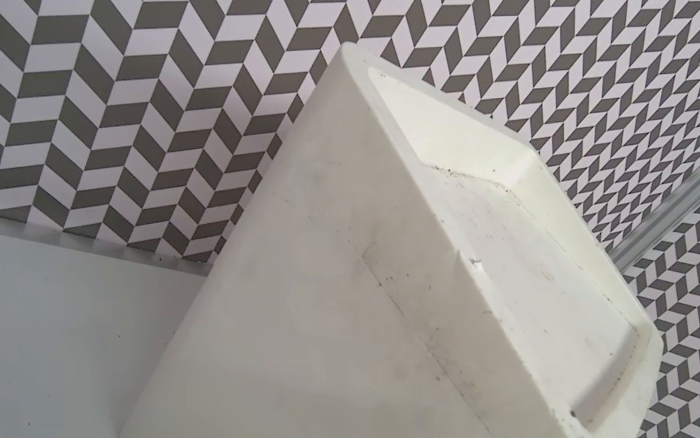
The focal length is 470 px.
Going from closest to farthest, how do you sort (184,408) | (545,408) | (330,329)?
(545,408)
(330,329)
(184,408)

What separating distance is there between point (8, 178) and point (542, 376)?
16.75 inches

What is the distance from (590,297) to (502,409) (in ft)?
0.68

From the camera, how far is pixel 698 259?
0.72 m

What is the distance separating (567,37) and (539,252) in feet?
0.93

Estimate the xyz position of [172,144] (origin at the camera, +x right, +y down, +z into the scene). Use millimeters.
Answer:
(-150, -56, 431)

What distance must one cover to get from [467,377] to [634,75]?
0.55 meters

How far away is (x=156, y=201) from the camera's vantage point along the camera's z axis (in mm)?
458

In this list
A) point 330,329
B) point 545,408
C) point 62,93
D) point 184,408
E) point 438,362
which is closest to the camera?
point 545,408

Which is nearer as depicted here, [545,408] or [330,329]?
[545,408]

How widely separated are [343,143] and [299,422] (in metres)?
0.12

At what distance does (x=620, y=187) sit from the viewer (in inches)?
27.61

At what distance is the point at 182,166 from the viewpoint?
44.6 cm

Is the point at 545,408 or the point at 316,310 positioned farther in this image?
the point at 316,310

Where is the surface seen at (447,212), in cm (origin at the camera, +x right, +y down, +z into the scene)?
(3.9, -0.1, 18.0)

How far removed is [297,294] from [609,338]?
0.685 feet

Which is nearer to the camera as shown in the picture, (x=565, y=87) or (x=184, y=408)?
(x=184, y=408)

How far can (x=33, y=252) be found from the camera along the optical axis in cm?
39.3

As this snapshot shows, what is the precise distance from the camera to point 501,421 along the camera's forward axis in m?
0.15

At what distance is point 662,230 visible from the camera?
758 mm

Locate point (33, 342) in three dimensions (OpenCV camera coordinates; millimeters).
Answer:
(-218, 83, 340)

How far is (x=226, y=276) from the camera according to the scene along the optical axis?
0.24 m

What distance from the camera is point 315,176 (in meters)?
0.21
